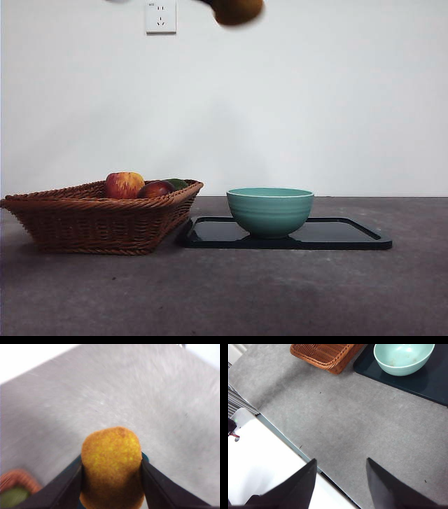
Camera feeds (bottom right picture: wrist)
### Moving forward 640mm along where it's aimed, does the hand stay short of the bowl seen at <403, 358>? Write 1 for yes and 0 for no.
0

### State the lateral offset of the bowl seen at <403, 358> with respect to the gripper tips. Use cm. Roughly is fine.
15cm to the right

